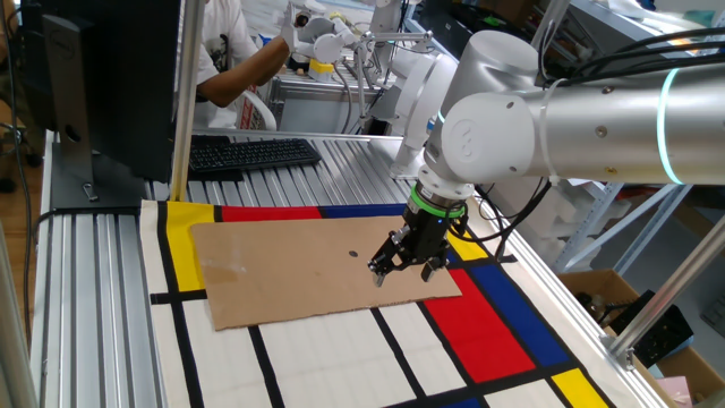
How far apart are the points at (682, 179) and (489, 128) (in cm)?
17.6
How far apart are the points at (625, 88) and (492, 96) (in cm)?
13.4
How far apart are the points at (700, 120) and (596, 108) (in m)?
0.082
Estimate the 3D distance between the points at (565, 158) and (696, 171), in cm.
10.4
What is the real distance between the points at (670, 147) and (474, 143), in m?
0.187
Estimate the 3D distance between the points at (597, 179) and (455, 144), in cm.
14.9
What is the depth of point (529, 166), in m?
0.506
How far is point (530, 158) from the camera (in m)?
0.499
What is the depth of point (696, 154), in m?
0.390
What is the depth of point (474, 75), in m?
0.656
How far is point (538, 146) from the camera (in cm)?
48.8
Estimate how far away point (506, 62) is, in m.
0.616
